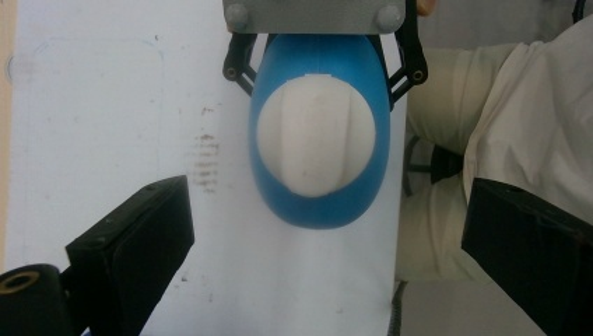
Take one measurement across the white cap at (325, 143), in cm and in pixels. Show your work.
Physical span ≈ 3.7 cm
Edge pixels: (274, 92), (357, 175)
Apparent span = sqrt((357 - 274)^2 + (175 - 92)^2) = 117 px
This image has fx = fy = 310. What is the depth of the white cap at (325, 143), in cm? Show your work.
Distance from the camera = focal length * physical span / apparent span = 310 * 3.7 / 117 = 9.8 cm
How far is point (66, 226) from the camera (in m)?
0.384
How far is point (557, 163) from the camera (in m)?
0.346
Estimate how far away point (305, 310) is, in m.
0.367
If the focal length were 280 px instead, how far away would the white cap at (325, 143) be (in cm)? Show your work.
Distance from the camera = focal length * physical span / apparent span = 280 * 3.7 / 117 = 8.9 cm
